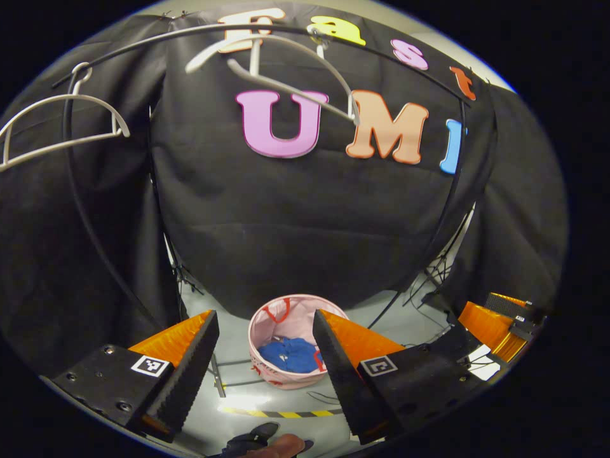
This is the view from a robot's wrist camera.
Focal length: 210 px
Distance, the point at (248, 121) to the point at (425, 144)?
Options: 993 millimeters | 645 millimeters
645 millimeters
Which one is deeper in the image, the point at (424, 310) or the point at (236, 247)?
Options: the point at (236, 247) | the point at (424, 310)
the point at (424, 310)
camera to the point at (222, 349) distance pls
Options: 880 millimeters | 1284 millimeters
880 millimeters
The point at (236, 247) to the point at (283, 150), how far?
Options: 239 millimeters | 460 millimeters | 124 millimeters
460 millimeters
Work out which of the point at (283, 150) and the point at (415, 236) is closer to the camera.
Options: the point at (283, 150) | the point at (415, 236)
the point at (283, 150)
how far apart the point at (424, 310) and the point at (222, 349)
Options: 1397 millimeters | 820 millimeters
1397 millimeters
